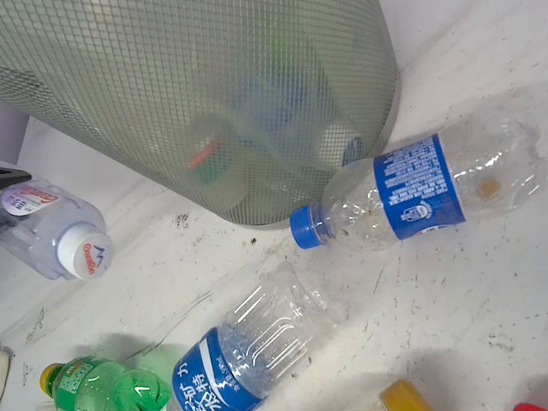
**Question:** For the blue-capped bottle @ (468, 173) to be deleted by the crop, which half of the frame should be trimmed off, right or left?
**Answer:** Right.

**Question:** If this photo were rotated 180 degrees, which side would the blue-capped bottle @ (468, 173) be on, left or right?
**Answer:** Left.

